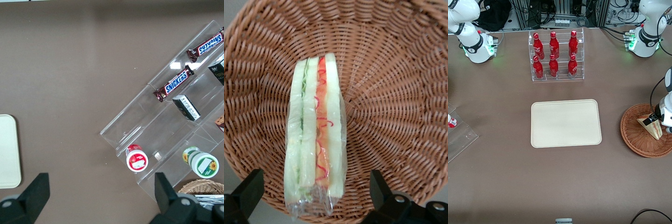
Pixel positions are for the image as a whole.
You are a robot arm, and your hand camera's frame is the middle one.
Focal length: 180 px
| the sandwich at pixel x=314, y=135 distance (gripper tips) | 36 millimeters |
